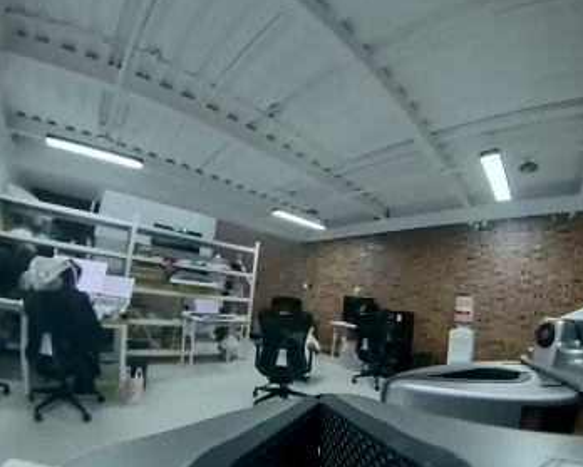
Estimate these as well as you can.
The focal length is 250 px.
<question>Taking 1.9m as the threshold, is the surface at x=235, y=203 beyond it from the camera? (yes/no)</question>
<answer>Yes</answer>
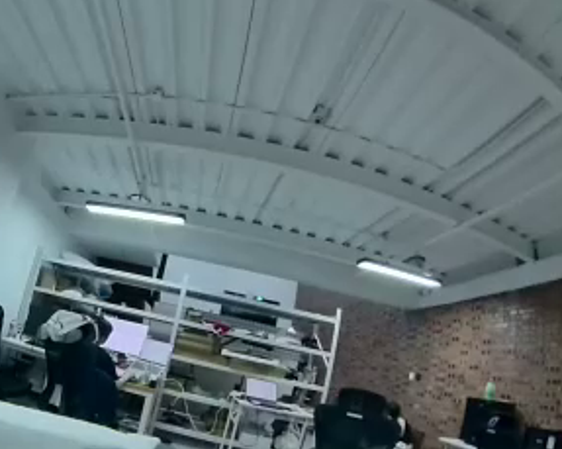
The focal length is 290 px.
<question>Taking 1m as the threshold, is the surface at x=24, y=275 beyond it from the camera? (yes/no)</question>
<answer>Yes</answer>
